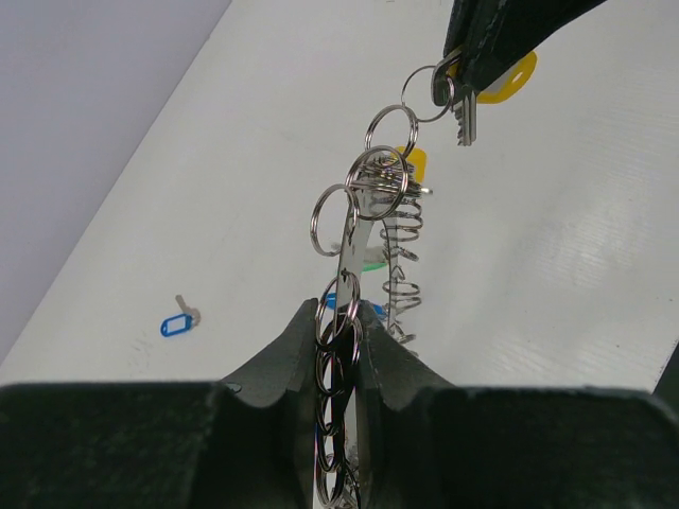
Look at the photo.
Q1. Would you say pixel 279,154 is behind pixel 455,233, depth-wise, from the camera's view? (yes/no)
A1. Yes.

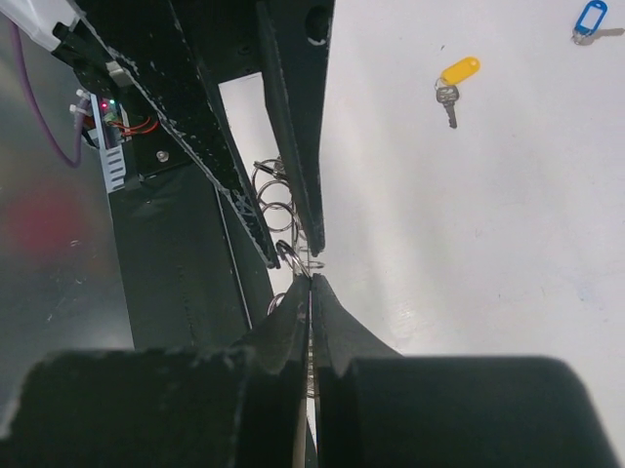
Q2. Would you say pixel 583,159 is behind pixel 123,391, depth-wise, from the camera's view? (yes/no)
A2. Yes.

